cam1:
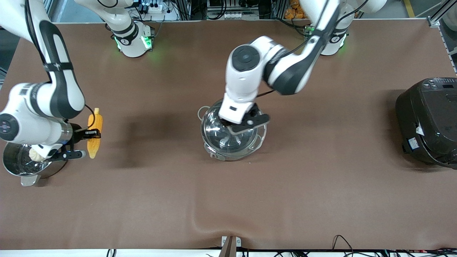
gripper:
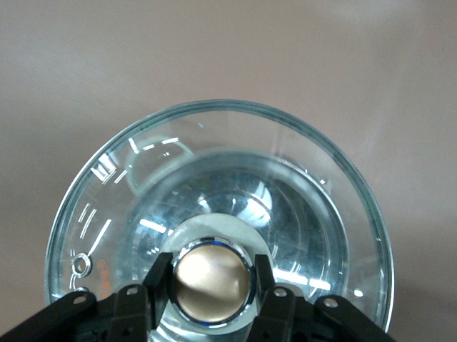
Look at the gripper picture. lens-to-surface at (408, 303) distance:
44 cm
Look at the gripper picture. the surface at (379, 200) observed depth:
42 cm
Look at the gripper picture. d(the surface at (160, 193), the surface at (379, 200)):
36 cm
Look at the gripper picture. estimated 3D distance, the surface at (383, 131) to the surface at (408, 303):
28 cm
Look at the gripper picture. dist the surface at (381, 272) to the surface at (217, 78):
31 cm
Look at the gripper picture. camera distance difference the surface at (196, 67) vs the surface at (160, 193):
19 cm
